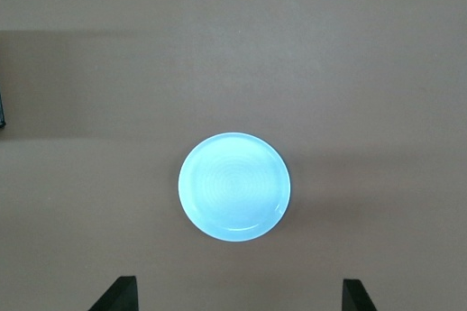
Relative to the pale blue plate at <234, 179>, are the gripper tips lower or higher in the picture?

Lower.

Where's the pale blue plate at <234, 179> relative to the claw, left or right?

Left.

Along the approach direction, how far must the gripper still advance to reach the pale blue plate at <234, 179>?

42.6 centimeters.

